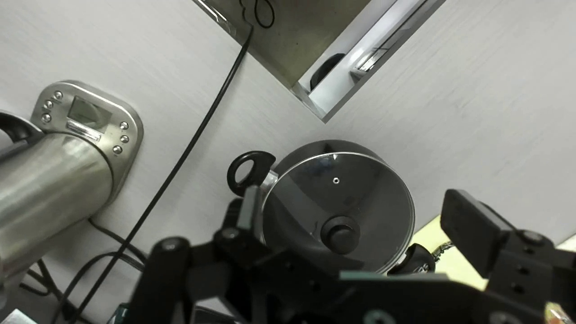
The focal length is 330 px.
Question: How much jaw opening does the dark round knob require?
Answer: About 5.7 cm.

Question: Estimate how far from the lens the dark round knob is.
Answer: The dark round knob sits about 48.7 cm away.

